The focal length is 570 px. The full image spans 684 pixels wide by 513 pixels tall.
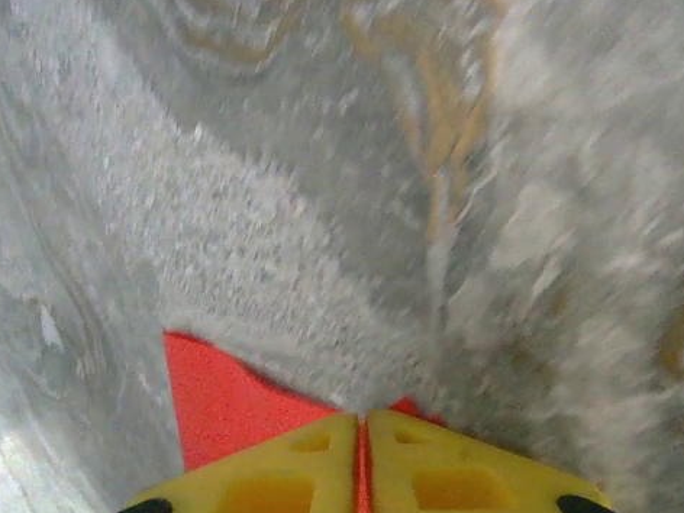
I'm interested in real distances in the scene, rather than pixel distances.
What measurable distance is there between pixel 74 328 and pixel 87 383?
0.067ft

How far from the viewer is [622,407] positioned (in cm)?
6.5

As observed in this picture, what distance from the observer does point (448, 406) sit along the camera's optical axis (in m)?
0.084

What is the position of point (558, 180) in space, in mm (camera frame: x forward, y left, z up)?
(63, -25, 9)

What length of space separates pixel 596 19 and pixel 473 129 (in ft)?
0.061

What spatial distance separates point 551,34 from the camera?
0.059 meters

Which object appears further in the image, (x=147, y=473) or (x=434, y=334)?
(x=147, y=473)

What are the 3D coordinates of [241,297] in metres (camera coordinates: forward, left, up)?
(0.117, 0.021, -0.008)

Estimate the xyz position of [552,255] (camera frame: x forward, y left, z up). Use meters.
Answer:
(0.066, -0.025, 0.000)

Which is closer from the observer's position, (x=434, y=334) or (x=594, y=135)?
(x=594, y=135)

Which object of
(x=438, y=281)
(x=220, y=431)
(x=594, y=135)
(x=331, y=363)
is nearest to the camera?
(x=594, y=135)

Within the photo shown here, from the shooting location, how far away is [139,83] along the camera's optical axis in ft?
0.410

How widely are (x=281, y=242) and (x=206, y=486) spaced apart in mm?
45

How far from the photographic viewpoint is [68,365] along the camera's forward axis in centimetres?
21.4

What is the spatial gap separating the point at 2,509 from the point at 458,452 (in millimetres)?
444

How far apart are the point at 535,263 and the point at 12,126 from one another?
19.2 cm

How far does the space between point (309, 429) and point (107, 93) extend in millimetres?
98

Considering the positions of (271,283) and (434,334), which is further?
(271,283)

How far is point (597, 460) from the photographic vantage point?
69 millimetres

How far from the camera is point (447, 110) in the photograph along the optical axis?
71 millimetres

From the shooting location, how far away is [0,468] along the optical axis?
0.375m

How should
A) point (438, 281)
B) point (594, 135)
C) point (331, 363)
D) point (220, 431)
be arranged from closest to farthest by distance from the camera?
point (594, 135)
point (438, 281)
point (331, 363)
point (220, 431)

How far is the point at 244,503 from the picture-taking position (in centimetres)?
7.4
